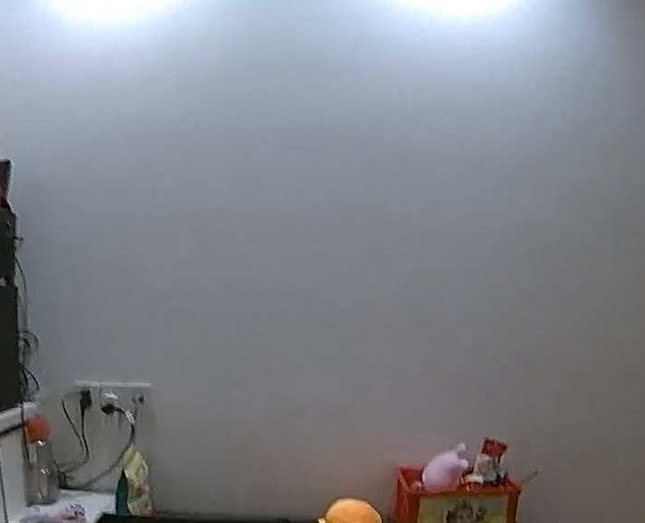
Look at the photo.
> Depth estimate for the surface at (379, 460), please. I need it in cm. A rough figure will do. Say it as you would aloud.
One hundred fifty-eight centimetres.
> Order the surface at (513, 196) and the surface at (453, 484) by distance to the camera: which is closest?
The surface at (453, 484).
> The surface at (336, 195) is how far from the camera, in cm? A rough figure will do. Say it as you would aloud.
One hundred sixty-four centimetres.
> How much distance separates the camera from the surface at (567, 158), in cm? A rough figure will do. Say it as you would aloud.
One hundred sixty-eight centimetres.
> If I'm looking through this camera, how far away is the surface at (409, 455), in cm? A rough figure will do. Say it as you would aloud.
One hundred fifty-eight centimetres.
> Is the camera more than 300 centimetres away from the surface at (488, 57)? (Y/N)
N.
